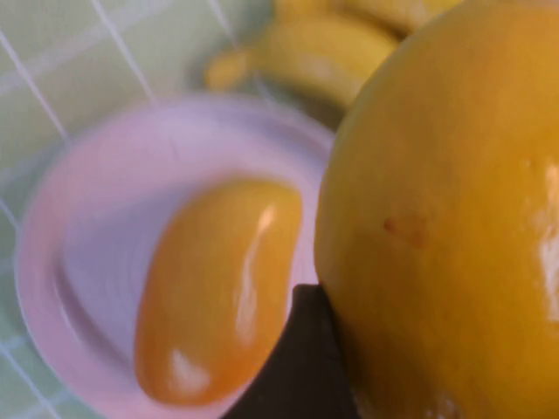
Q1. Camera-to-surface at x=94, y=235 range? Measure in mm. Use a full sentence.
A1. Measured from the camera, the surface at x=94, y=235 is 268 mm away.

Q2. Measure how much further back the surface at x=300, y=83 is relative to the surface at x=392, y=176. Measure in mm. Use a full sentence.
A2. The depth of the surface at x=300, y=83 exceeds that of the surface at x=392, y=176 by 145 mm.

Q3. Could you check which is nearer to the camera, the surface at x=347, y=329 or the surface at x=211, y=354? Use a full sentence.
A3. Between the surface at x=347, y=329 and the surface at x=211, y=354, the one closer to the camera is the surface at x=347, y=329.

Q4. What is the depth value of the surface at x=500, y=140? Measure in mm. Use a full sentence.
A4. The z-distance from the camera to the surface at x=500, y=140 is 83 mm.

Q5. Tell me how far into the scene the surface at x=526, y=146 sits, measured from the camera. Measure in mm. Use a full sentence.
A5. The scene depth at the surface at x=526, y=146 is 82 mm.

